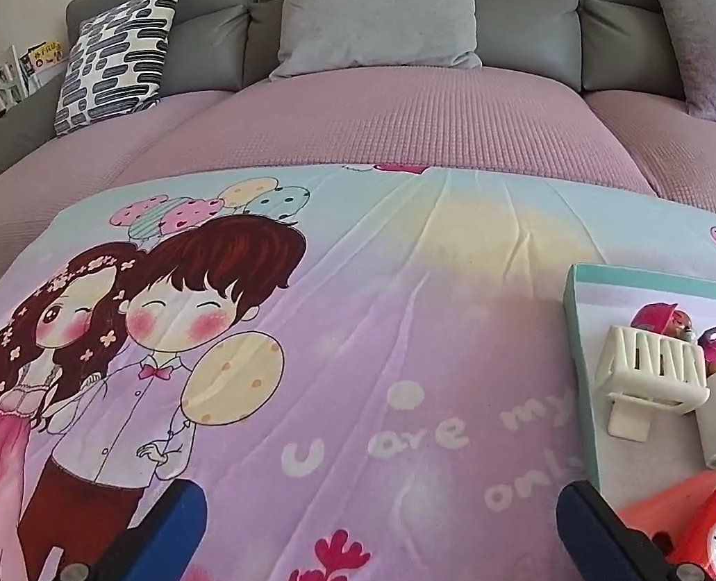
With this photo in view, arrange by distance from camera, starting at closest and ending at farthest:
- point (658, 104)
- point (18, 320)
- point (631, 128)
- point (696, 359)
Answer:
point (696, 359) → point (18, 320) → point (631, 128) → point (658, 104)

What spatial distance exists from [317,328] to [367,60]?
0.672m

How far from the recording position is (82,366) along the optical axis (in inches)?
10.07

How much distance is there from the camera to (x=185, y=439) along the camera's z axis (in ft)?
0.679

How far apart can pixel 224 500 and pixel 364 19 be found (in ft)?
2.718

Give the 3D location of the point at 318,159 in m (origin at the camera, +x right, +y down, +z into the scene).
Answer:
(-0.045, -0.150, 0.467)

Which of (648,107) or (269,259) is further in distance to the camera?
(648,107)

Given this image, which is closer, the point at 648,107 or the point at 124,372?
the point at 124,372

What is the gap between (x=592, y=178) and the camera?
0.413m

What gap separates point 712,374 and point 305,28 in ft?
2.811

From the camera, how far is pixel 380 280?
27.7 centimetres

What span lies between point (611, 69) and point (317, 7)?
0.629 metres

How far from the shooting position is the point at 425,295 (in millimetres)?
264

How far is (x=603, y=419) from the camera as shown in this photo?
18.2cm

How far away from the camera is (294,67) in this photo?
2.499 ft

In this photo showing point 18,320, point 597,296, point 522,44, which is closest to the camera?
point 597,296

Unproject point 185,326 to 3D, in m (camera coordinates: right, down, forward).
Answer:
(-0.116, 0.021, 0.270)

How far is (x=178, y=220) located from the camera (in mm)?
370

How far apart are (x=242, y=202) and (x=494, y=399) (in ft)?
0.928

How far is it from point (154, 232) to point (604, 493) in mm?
392

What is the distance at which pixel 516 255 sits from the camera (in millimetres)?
284

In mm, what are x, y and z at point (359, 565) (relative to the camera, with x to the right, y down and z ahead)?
(0, 112, 149)

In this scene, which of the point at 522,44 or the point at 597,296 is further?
the point at 522,44
